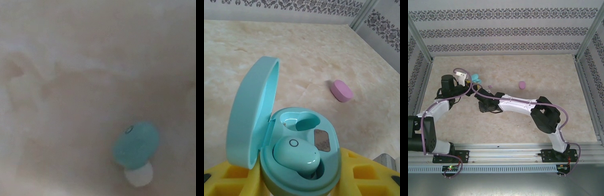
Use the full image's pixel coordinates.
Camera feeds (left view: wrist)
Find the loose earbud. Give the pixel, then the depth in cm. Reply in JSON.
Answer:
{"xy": [136, 149], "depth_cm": 12.9}

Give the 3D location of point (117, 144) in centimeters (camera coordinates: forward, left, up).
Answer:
(13.7, -0.8, -2.1)

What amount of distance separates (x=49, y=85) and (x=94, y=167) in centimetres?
4.6

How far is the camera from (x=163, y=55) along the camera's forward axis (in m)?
0.145

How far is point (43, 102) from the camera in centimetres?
15.3

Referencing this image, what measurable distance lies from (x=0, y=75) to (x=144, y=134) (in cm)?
8.0

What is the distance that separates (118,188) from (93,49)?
0.217 feet

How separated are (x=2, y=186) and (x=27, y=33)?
78mm

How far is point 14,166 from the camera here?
152 millimetres

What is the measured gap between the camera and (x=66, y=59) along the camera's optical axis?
0.154 meters

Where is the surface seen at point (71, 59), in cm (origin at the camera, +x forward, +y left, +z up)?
(15.3, 1.3, 1.8)

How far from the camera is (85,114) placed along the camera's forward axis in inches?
5.85

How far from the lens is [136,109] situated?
0.145m

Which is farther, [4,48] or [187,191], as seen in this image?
[4,48]

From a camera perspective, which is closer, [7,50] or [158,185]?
[158,185]

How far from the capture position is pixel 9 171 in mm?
152

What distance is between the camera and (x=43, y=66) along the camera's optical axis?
156 millimetres

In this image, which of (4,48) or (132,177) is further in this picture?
(4,48)
